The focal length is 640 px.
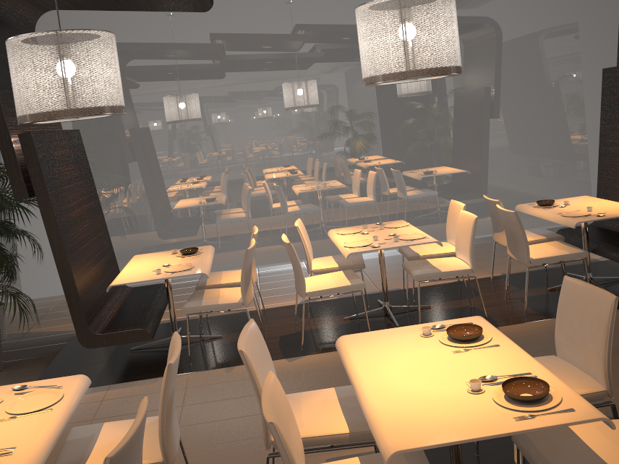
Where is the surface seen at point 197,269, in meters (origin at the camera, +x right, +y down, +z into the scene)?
(-0.90, 0.30, 5.17)

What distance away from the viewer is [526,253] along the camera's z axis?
5.35 meters

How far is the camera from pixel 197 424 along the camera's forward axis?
13.6 ft

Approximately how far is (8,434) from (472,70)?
676 centimetres

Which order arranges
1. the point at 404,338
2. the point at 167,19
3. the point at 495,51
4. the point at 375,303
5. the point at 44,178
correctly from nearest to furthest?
the point at 404,338, the point at 44,178, the point at 375,303, the point at 167,19, the point at 495,51

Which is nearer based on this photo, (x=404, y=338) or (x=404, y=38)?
(x=404, y=338)

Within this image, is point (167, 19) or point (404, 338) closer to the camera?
point (404, 338)

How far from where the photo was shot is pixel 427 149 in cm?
796

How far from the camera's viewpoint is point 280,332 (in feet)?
18.6

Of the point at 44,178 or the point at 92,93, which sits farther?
the point at 44,178

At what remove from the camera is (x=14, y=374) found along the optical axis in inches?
214

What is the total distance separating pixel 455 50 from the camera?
12.5 feet

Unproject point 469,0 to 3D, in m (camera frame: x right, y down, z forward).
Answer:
(1.98, -2.86, 7.70)

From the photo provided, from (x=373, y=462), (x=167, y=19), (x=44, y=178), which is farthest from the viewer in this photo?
(x=167, y=19)

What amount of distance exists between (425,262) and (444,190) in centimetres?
269

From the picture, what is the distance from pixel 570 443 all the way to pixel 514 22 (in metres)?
6.44

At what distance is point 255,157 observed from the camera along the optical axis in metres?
7.75

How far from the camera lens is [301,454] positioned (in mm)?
2538

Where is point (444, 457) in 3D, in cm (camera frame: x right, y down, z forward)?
(70, 117, 346)

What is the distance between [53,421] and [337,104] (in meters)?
5.73

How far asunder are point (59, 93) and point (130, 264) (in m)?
2.44

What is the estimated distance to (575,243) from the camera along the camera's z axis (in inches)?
245

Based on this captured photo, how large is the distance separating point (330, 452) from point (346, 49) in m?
5.27
